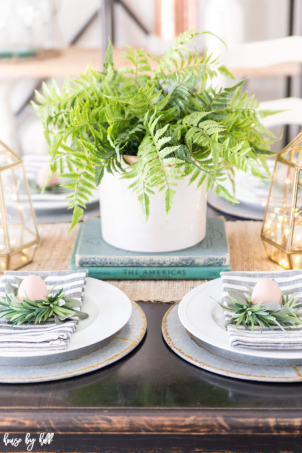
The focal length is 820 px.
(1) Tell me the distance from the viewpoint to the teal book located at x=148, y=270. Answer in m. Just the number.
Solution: 1.25
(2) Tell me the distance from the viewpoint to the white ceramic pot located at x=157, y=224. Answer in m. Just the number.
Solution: 1.25
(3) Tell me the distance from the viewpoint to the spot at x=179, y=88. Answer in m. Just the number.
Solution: 1.22
